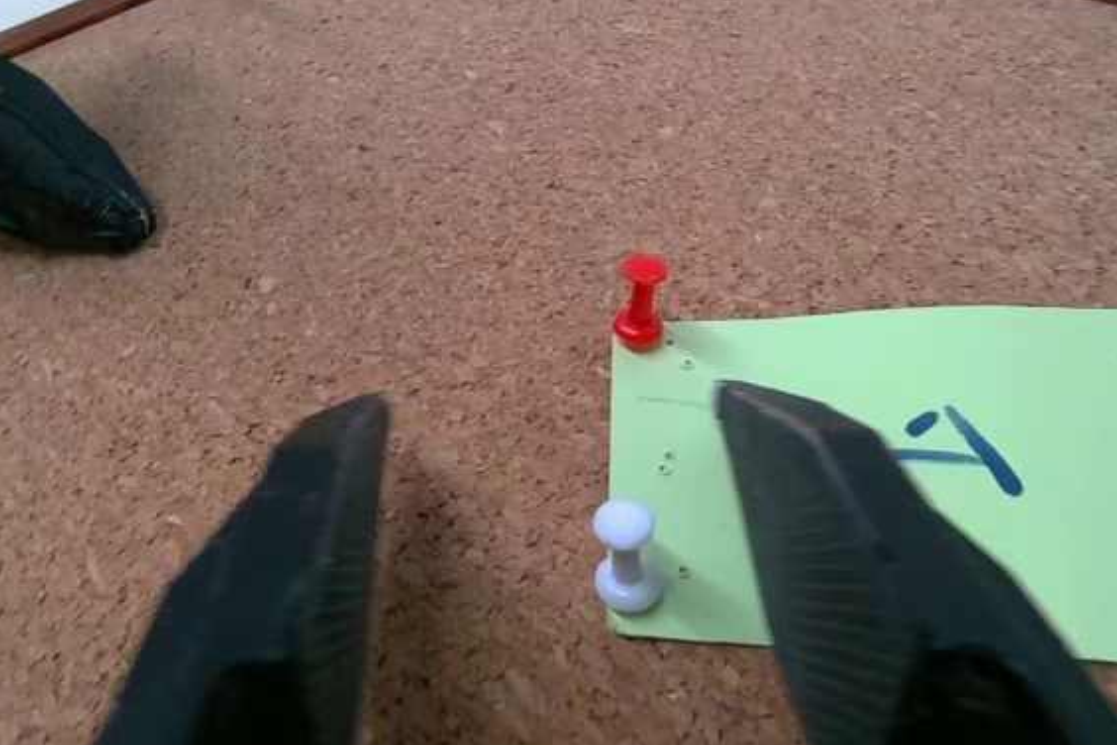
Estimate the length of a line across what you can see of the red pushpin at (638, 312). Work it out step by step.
Actual span ≈ 1.5 cm
Edge pixels: (635, 350), (644, 255)
Span in the image = √((644 − 635)² + (350 − 255)²) = 95 px
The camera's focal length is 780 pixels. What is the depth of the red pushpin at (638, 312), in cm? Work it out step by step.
Depth = focal length × actual span ÷ span in the image = 780 × 1.5 ÷ 95 = 12.3 cm
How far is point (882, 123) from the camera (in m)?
0.151
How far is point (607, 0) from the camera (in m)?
0.202
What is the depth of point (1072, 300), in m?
0.116
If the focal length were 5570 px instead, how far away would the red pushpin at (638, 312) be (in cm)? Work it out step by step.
Depth = focal length × actual span ÷ span in the image = 5570 × 1.5 ÷ 95 = 87.9 cm
